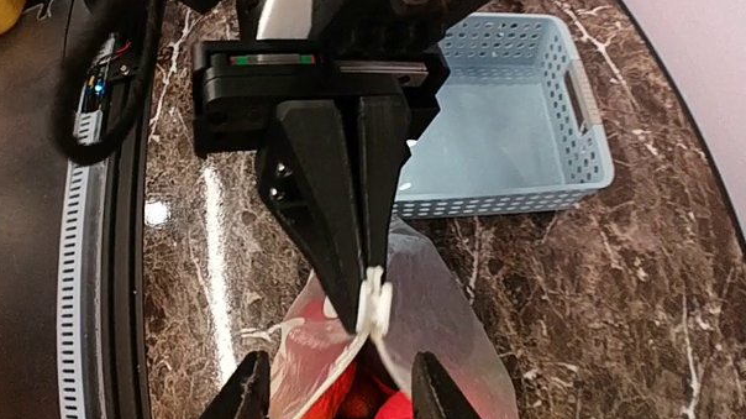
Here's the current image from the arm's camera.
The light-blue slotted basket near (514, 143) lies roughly 0.405 metres from the fingertips.
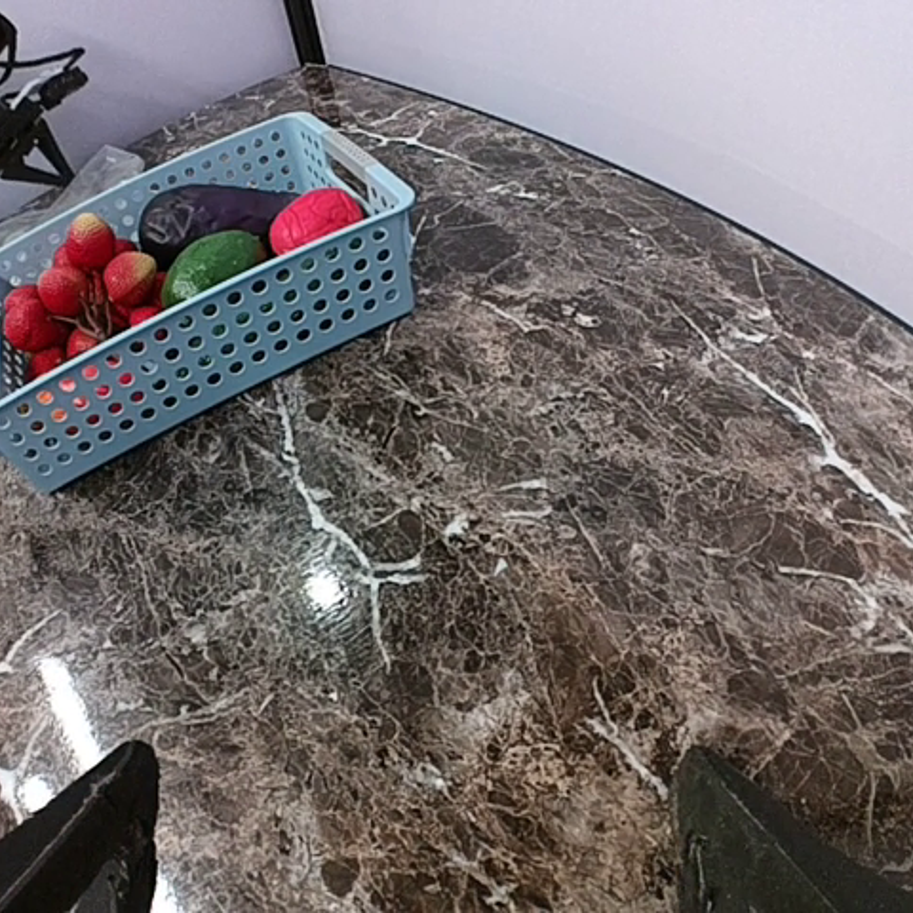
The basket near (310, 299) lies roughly 0.311 metres from the fingertips.
